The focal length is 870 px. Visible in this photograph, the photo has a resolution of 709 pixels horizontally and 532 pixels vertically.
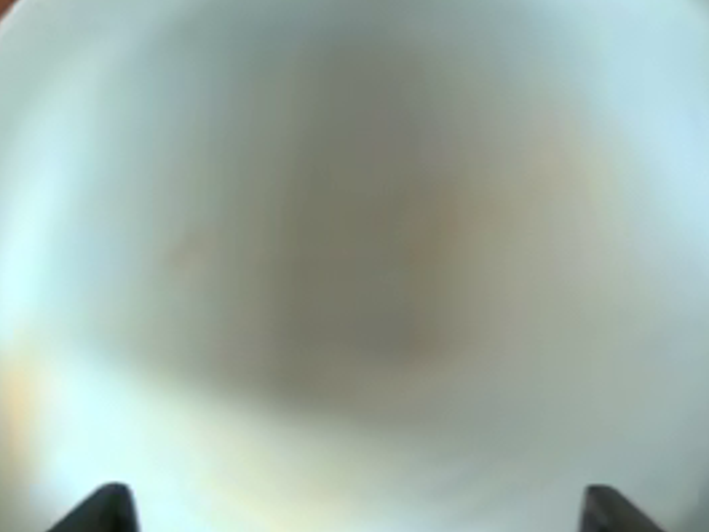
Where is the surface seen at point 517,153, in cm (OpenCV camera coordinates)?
(3.7, -2.5, 19.6)

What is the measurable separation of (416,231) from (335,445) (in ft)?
0.16

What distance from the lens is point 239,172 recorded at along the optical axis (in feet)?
0.65

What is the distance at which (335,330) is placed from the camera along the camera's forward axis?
192 mm

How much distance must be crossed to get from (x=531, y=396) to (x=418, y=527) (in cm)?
3.6

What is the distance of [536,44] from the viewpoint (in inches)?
7.79

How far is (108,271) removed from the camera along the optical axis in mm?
194

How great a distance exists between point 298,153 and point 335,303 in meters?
0.04

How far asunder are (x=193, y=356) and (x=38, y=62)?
0.237 ft

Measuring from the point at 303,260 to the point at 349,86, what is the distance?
42 mm

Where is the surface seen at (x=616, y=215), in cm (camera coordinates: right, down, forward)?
(5.7, -1.1, 19.0)

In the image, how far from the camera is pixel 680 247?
7.34 inches

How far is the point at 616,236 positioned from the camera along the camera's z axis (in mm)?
190

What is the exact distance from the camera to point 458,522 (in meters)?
0.18

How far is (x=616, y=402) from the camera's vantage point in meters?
0.18

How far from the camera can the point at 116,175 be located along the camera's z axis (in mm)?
195

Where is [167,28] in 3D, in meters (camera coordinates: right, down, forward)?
(-0.042, -0.054, 0.195)

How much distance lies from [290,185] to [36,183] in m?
0.06
